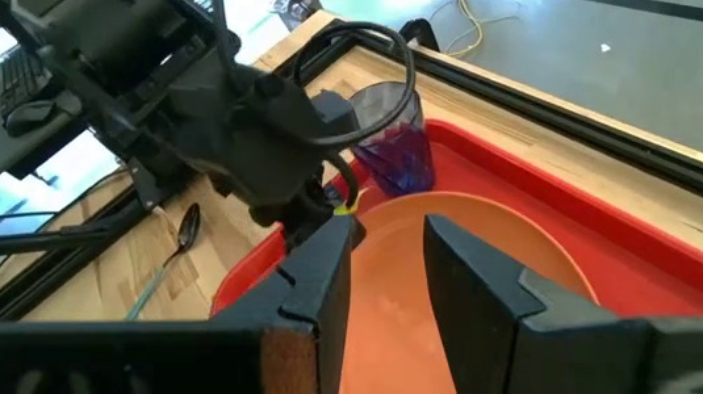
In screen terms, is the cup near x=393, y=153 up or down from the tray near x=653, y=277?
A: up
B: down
A
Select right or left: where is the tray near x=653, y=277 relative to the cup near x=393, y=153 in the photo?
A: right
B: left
A
